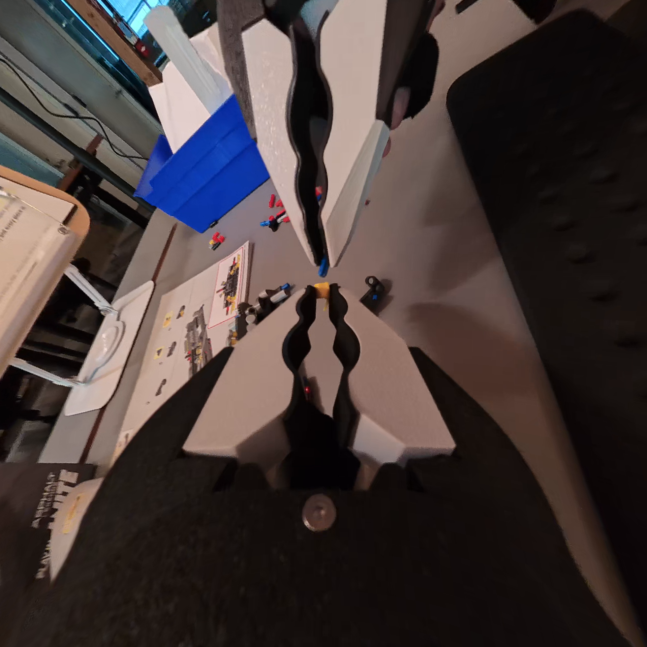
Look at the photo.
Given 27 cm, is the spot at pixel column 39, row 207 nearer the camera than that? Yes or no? no
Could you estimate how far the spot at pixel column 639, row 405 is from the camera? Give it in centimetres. Looks like 10.1 cm.
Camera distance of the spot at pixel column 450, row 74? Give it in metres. I'd say 0.278 m.
